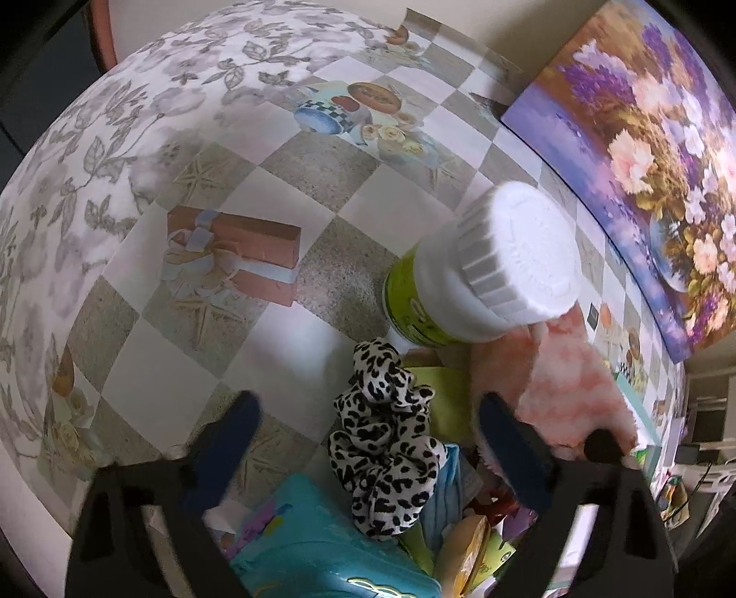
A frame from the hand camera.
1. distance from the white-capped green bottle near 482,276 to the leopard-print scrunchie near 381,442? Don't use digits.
eight centimetres
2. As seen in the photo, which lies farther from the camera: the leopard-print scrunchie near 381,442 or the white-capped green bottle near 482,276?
the leopard-print scrunchie
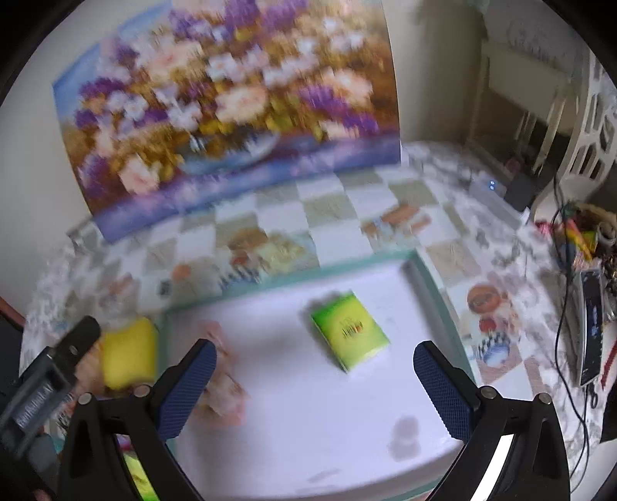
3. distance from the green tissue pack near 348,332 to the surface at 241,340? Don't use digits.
eleven centimetres
